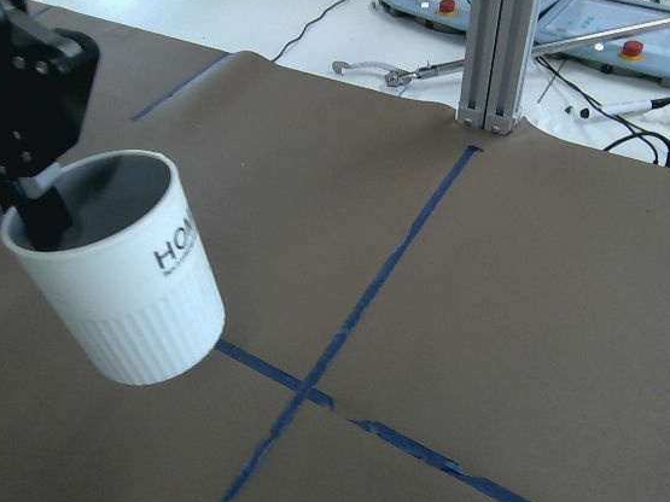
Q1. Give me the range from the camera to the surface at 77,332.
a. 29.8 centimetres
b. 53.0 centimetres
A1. a.

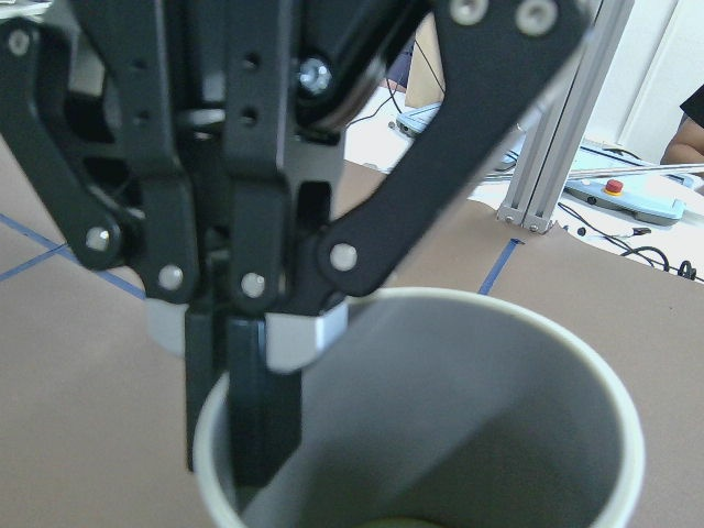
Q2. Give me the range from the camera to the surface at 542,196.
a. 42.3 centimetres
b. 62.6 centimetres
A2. b.

